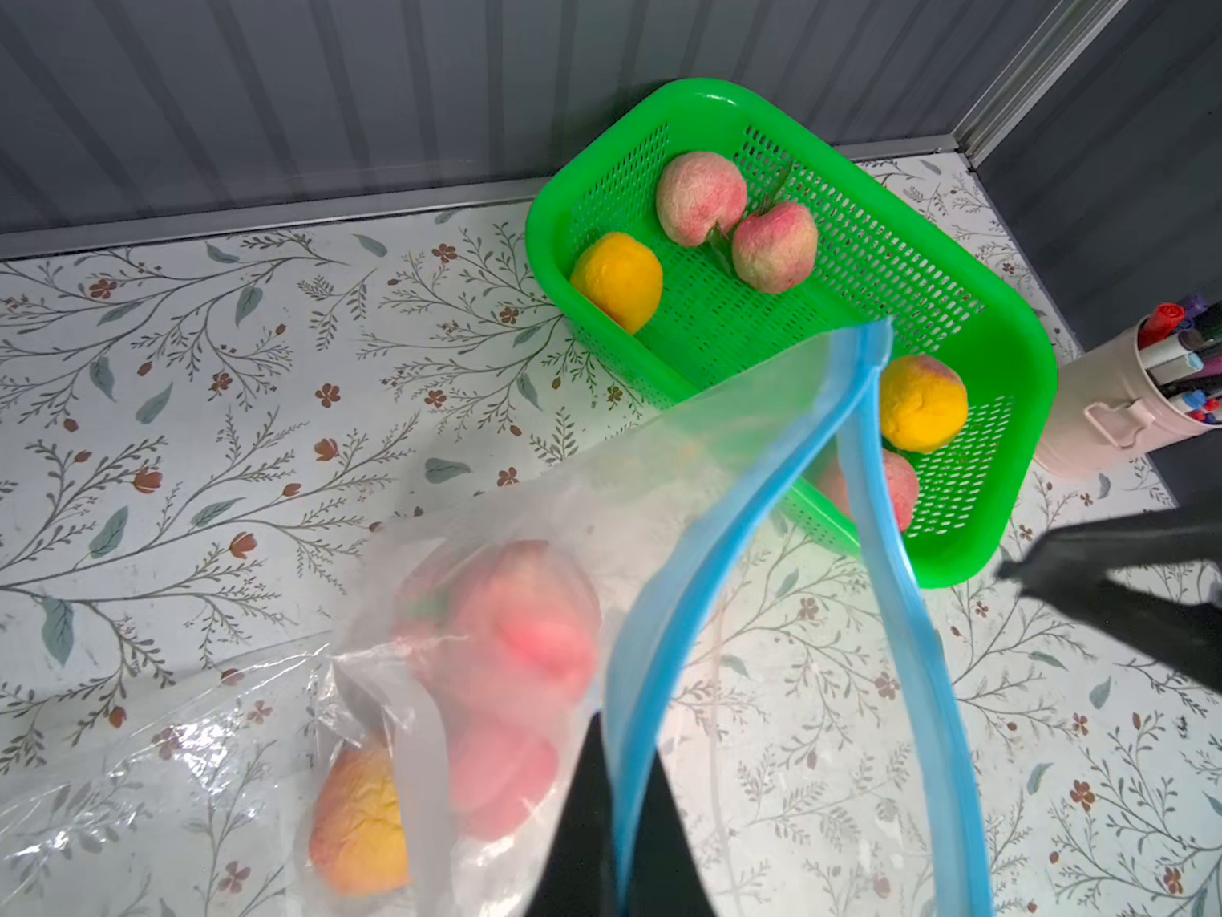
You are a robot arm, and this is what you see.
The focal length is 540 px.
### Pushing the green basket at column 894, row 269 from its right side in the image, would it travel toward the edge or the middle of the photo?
the middle

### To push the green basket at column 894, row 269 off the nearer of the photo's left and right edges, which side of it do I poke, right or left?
left

